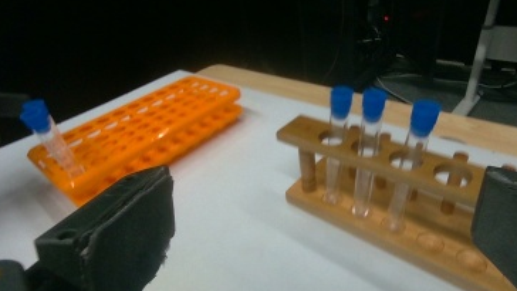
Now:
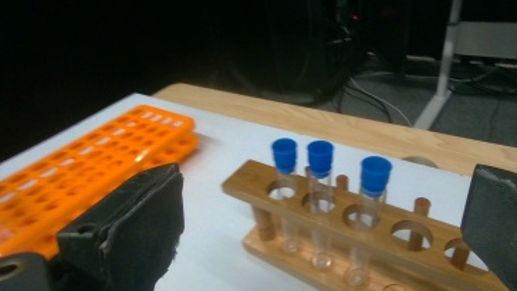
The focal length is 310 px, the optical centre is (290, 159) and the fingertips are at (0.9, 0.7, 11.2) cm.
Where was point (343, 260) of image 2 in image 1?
[380, 211]
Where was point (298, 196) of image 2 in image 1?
[348, 143]
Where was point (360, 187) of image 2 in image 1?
[409, 128]
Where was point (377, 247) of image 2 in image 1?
[419, 181]
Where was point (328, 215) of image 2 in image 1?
[375, 158]
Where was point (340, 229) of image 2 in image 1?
[386, 167]
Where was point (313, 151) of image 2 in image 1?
[367, 97]
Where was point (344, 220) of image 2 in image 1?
[389, 163]
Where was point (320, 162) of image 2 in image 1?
[373, 107]
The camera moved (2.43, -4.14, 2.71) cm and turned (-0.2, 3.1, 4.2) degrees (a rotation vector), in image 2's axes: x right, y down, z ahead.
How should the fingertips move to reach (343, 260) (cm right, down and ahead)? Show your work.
In image 1: (380, 211)
Lens distortion: small
Without the rotation = (380, 211) rotated by (0.2, -3.1, -4.2) degrees = (365, 203)
Parallax in y = 203 - 260 = -57 px
Pixels from centre = 203 - 159 = 44 px
Depth = (focal length * move down - pixels from centre * move ahead) / parallax = (310 * (-4.14) - 44 * 2.71) / (-57) = (-1283.4 - 119.24) / (-57) = -1402.64 / (-57) = 24.6 cm
Right of the camera = (x - centre x) * depth / focal length = (343 - 290) * 24.6 / 310 = 4.2 cm
Down from the camera = (y - centre y) * depth / focal length = (260 - 159) * 24.6 / 310 = 8.0 cm
From the fingertips = (right, down, depth) - fingertips = (4.2, 8.0, 24.6) - (0.9, 0.7, 11.2) = (3.3, 7.3, 13.4) cm
Between the fingers? no
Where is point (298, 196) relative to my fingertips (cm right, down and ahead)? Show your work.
In image 1: (348, 143)
Lens distortion: small
Without the rotation = (348, 143) rotated by (0.2, -3.1, -4.2) degrees = (329, 138)
Parallax in y = 138 - 196 = -58 px
Pixels from centre = 138 - 159 = -21 px
Depth = (focal length * move down - pixels from centre * move ahead) / parallax = (310 * (-4.14) - (-21) * 2.71) / (-58) = (-1283.4 - (-56.91)) / (-58) = -1226.49 / (-58) = 21.1 cm
Right of the camera = (x - centre x) * depth / focal length = (298 - 290) * 21.1 / 310 = 0.5 cm
Down from the camera = (y - centre y) * depth / focal length = (196 - 159) * 21.1 / 310 = 2.5 cm
From the fingertips = (right, down, depth) - fingertips = (0.5, 2.5, 21.1) - (0.9, 0.7, 11.2) = (-0.4, 1.8, 9.9) cm
Between the fingers? no
